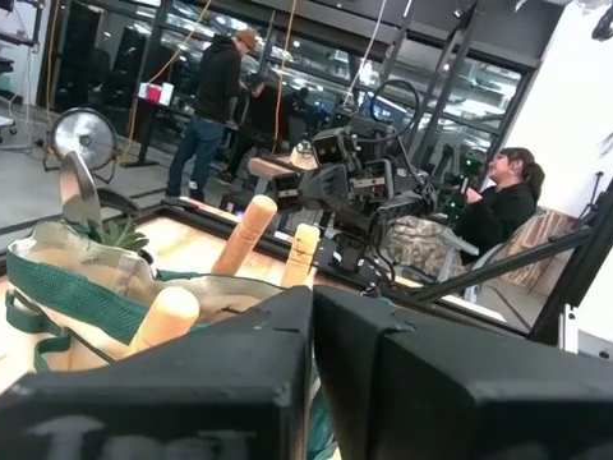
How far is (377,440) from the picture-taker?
0.235 ft

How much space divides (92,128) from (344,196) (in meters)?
3.834

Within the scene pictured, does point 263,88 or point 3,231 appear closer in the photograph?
point 3,231

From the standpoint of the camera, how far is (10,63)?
4152 mm

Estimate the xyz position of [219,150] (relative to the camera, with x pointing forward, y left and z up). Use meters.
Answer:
(3.751, 0.806, 0.730)

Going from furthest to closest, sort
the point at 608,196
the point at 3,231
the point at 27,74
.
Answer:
1. the point at 27,74
2. the point at 3,231
3. the point at 608,196

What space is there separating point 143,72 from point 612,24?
4.688m

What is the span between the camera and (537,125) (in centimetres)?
450.7

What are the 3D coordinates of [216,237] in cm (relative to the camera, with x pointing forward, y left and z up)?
(79.2, 17.5, -1.4)

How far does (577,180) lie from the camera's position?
4.528 m

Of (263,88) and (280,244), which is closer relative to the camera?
(280,244)

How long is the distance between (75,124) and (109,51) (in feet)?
3.631

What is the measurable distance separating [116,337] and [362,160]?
481mm

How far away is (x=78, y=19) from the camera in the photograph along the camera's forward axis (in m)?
4.185

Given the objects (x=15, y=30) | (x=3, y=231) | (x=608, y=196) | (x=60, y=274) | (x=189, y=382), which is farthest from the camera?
(x=15, y=30)

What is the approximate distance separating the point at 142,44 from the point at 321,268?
14.310 ft

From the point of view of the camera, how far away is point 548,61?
14.623 feet

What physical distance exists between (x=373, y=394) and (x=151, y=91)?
478.1 cm

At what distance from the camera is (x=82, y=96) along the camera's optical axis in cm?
434.2

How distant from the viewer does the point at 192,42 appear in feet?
13.678

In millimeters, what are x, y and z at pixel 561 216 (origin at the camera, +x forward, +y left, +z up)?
(4659, -2737, 143)

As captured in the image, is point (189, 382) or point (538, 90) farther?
point (538, 90)

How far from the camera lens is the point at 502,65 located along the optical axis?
4.458m
